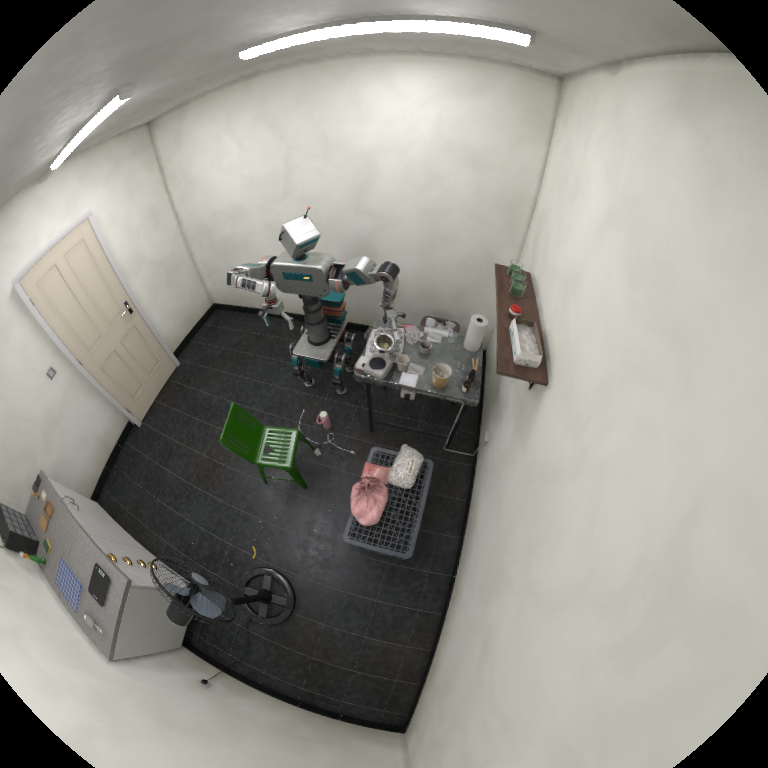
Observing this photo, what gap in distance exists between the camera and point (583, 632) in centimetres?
37.4

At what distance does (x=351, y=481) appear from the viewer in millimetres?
2131

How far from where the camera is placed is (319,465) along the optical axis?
2.202m

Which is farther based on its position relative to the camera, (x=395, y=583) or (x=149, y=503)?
(x=149, y=503)

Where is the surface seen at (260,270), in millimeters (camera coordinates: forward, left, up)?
(1605, 772, 710)

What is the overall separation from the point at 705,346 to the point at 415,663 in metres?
2.255

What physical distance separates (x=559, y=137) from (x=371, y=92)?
117.9 centimetres

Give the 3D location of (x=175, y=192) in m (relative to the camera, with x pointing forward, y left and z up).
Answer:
(1.969, 2.148, 1.973)

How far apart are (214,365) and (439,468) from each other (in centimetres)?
252.8

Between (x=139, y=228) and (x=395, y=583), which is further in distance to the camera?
(x=139, y=228)

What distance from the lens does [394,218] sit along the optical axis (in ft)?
6.377

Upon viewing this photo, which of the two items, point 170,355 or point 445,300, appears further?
point 170,355

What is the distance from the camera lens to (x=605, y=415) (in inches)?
24.83

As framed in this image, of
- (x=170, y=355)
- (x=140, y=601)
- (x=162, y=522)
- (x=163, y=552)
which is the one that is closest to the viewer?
(x=140, y=601)

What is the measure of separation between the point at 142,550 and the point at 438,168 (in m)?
3.550

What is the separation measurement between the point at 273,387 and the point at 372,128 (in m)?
2.342

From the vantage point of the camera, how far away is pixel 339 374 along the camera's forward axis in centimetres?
226.8

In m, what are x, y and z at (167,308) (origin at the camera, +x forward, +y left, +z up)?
(2.545, 2.432, 0.848)

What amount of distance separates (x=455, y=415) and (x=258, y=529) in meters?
1.884

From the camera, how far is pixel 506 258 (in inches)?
76.55

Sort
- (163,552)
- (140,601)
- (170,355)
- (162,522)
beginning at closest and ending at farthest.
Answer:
(140,601)
(163,552)
(162,522)
(170,355)

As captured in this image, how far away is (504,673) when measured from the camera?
55.4 centimetres

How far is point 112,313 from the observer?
177.1 centimetres
